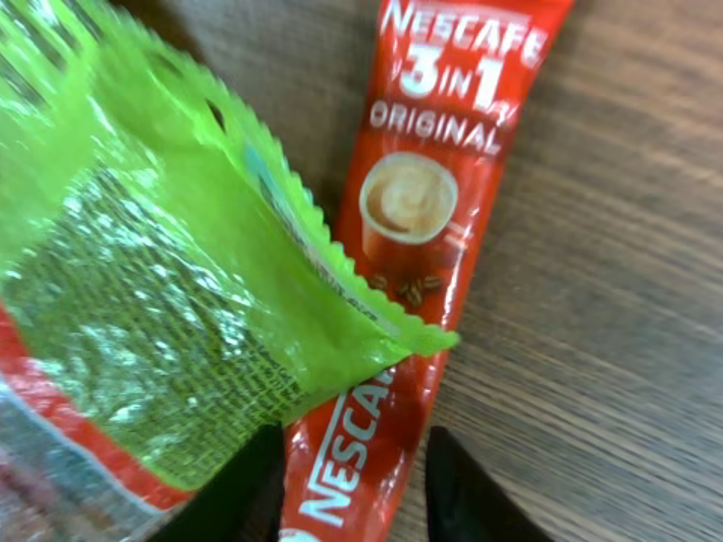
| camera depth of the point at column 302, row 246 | 9.2 cm |
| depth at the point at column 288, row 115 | 10.7 cm |
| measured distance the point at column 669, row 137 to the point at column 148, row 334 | 11.0 cm |
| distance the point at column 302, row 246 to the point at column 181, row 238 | 2.4 cm |
